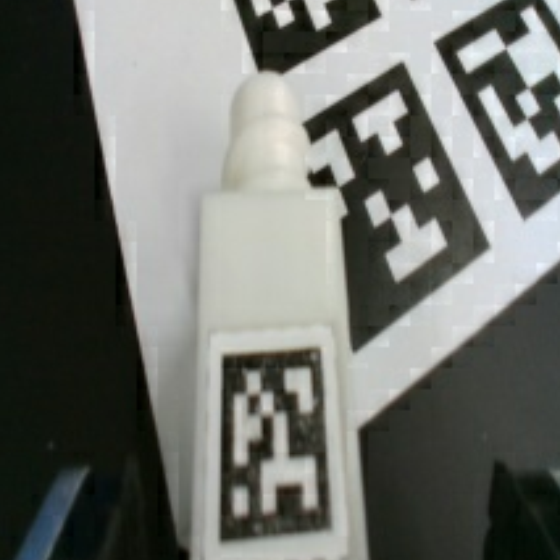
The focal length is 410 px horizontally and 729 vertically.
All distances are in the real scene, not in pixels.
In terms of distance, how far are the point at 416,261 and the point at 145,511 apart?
84mm

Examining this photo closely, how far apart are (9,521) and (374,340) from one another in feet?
0.313

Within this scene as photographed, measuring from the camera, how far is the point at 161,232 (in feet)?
0.410

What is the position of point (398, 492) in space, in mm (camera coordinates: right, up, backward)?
(30, -30, -104)

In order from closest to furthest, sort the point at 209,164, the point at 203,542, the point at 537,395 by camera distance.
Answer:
1. the point at 203,542
2. the point at 537,395
3. the point at 209,164

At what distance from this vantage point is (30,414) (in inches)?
4.28

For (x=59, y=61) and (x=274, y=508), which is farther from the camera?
(x=59, y=61)

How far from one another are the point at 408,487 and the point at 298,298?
44mm

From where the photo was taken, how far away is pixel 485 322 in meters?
0.118

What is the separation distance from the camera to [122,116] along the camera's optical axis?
0.138 metres

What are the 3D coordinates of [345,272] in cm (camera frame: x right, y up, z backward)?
(1.9, 0.1, -12.2)

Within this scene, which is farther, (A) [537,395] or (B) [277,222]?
(A) [537,395]

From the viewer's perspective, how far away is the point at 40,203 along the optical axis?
12.8 centimetres

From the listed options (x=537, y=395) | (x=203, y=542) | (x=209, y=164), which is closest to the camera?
(x=203, y=542)

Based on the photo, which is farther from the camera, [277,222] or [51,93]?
[51,93]

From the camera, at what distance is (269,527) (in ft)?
0.239

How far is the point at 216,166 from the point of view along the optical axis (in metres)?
0.132

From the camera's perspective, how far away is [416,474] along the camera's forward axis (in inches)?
4.15

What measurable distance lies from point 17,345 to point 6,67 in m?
0.063

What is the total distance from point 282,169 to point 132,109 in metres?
0.066

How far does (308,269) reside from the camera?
87mm

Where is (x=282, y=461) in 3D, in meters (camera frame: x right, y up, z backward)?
(0.000, -0.019, -0.076)
